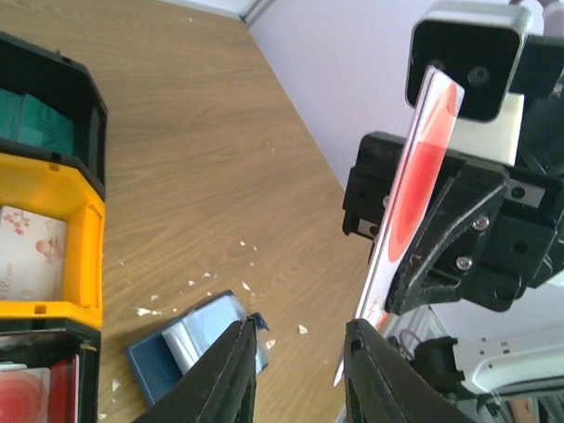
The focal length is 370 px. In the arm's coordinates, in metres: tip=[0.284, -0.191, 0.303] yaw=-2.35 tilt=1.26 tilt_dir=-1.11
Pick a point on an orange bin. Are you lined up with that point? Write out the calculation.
Orange bin: pixel (46, 188)
Where the gripper would land if lowered straight down: below the picture
Gap right in the picture ≈ -0.060 m
Gap up in the picture ≈ 0.171 m
Picture right, in the arm's axes = (cos(yaw), sin(yaw)) = (cos(-2.35), sin(-2.35)) = (-0.703, -0.711)
Picture up, in the arm's axes = (-sin(yaw), cos(yaw)) = (0.711, -0.703)
Move = gap right × picture right + gap up × picture up = -0.060 × (-0.703, -0.711) + 0.171 × (0.711, -0.703) = (0.164, -0.078) m
Goal = tip + move = (0.284, -0.191) + (0.164, -0.078) = (0.448, -0.269) m
Distance to move = √(0.164² + (-0.078)²) = 0.182 m
Lined up (within 0.02 m)? 0.182 ≥ 0.02, so no
